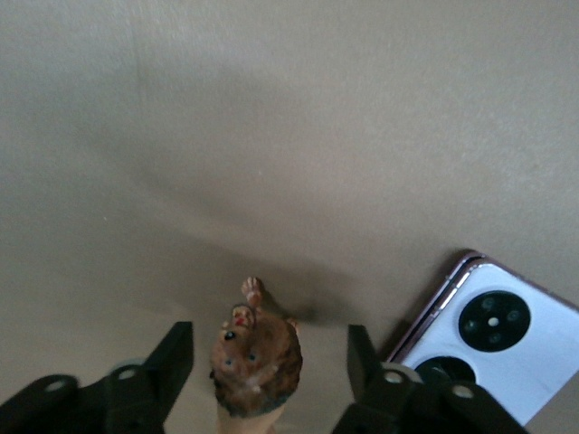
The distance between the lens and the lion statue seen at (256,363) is 121 mm.
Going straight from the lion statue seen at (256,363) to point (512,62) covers 154 mm.
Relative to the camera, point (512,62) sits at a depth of 141 mm.
